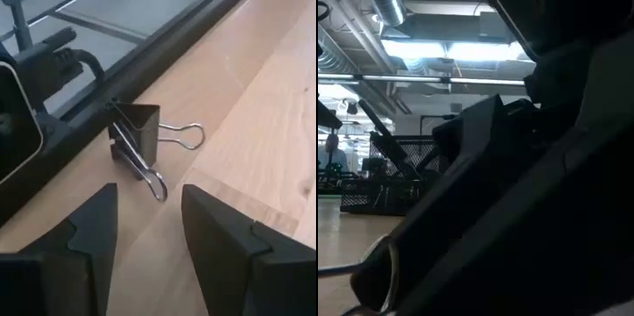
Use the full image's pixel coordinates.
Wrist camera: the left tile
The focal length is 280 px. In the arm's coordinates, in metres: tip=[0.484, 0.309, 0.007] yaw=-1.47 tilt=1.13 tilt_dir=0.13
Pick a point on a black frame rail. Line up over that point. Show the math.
Black frame rail: at (105, 83)
Spot straight below the gripper: (150, 209)
Offset right in the image ≈ -0.020 m
Offset up in the image ≈ 0.073 m
Image right, in the arm's axes = (cos(yaw), sin(yaw)) = (cos(-1.47), sin(-1.47)) = (0.101, -0.995)
Image up, in the arm's axes = (-sin(yaw), cos(yaw)) = (0.995, 0.101)
Move = offset right × image right + offset up × image up = -0.020 × (0.101, -0.995) + 0.073 × (0.995, 0.101) = (0.071, 0.027) m
Target = tip + move = (0.484, 0.309) + (0.071, 0.027) = (0.555, 0.336) m
Length of the move = √(0.071² + 0.027²) = 0.076 m
Lined up before moving (within 0.02 m)? 0.076 ≥ 0.02, so no
